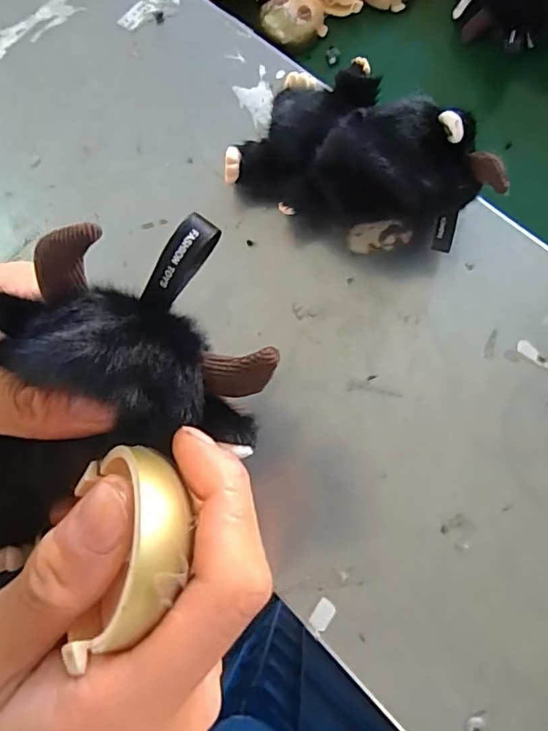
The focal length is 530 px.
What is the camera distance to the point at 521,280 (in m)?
0.295

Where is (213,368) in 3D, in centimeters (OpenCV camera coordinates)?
(-1.8, 0.0, 16.6)

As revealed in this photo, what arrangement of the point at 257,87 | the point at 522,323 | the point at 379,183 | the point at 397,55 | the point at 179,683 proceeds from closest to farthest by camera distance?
the point at 179,683
the point at 379,183
the point at 522,323
the point at 257,87
the point at 397,55

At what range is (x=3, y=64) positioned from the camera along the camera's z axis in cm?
35.2

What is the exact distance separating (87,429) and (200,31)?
30.8cm

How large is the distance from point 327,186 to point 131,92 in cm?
16.8

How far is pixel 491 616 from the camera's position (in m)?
0.266

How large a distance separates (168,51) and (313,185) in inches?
6.44

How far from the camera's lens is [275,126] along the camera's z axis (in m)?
0.287

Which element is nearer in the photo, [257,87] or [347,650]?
[347,650]

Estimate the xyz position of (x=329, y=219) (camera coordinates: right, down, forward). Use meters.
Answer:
(0.033, -0.088, 0.303)

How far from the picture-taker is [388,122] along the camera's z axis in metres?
0.264

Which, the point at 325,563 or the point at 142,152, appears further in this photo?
the point at 142,152

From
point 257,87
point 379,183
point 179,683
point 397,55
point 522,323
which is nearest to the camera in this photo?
point 179,683

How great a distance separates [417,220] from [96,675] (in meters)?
0.265

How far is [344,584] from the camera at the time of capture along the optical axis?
10.89 inches

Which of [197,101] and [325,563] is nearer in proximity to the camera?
[325,563]

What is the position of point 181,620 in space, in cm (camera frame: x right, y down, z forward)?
(-2.1, 5.8, 13.6)

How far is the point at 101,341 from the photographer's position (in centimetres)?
15.2

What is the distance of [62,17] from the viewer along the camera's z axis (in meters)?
0.355

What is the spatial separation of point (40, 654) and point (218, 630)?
0.166ft

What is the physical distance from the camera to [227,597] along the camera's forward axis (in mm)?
135

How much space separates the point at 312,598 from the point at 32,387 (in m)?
0.178
